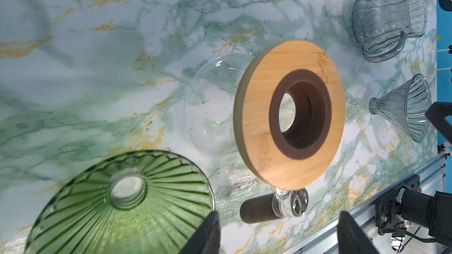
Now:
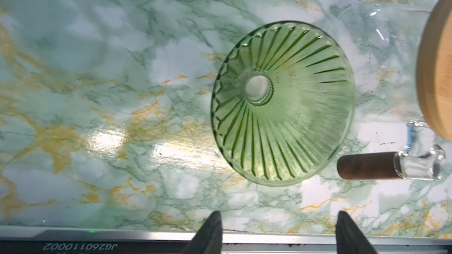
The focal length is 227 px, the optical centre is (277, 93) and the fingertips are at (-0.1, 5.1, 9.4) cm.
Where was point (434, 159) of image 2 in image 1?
[294, 199]
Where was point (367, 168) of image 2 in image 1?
[258, 214]
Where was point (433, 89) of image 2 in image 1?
[255, 169]
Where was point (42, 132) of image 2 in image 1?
out of view
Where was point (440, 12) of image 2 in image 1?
[238, 102]
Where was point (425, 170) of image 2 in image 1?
[291, 211]
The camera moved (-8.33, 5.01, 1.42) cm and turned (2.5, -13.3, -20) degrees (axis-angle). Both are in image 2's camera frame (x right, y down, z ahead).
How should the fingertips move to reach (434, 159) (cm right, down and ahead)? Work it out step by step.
Match in image 1: (294, 199)
Lens distortion: small
Without the rotation = (294, 199) rotated by (-2.5, 13.3, 20) degrees = (307, 223)
Shift in x = 307 - 434 = -127 px
Pixels from centre = 307 - 277 = 30 px
Depth = (focal length · move right - pixels from centre · move ahead) / shift = (227 · (-8.33) - 30 · 1.42) / (-127) = (-1890.91 - 42.6) / (-127) = -1933.51 / (-127) = 15.2 cm
Right of the camera ≈ 10.5 cm
Down from the camera ≈ 4.2 cm
Offset = (right, down, depth) - fingertips = (10.5, 4.2, 15.2) - (-0.1, 5.1, 9.4) = (10.6, -0.9, 5.8) cm
If I closed now, would that point be between the fingertips? no
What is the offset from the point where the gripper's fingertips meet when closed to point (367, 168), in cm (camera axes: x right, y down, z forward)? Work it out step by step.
Match in image 1: (258, 214)
Lens distortion: small
Without the rotation = (258, 214) rotated by (-2.5, 13.3, 20) degrees = (267, 220)
Shift in x = 267 - 367 = -100 px
Pixels from centre = 267 - 277 = -10 px
Depth = (focal length · move right - pixels from centre · move ahead) / shift = (227 · (-8.33) - (-10) · 1.42) / (-100) = (-1890.91 - (-14.2)) / (-100) = -1876.71 / (-100) = 18.8 cm
Right of the camera ≈ 7.4 cm
Down from the camera ≈ 5.9 cm
Offset = (right, down, depth) - fingertips = (7.4, 5.9, 18.8) - (-0.1, 5.1, 9.4) = (7.5, 0.8, 9.4) cm
If I closed now, would that point be between the fingertips? no
